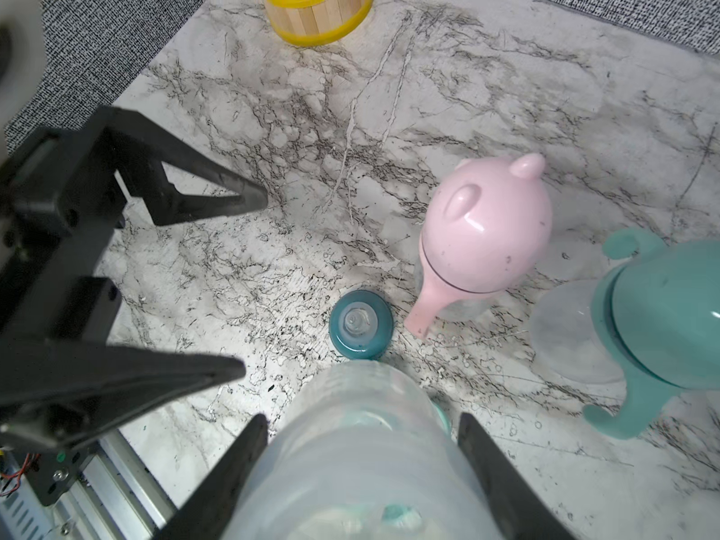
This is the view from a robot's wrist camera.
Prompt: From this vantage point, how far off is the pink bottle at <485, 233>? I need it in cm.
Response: 14.5 centimeters

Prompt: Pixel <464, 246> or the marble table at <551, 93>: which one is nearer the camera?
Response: Pixel <464, 246>

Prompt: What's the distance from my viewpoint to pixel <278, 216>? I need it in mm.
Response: 377 millimeters

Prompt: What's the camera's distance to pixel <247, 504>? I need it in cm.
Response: 6.8 centimeters

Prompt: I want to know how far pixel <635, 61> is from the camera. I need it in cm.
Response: 35.2 centimeters

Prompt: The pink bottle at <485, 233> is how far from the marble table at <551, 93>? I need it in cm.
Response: 33.1 centimeters

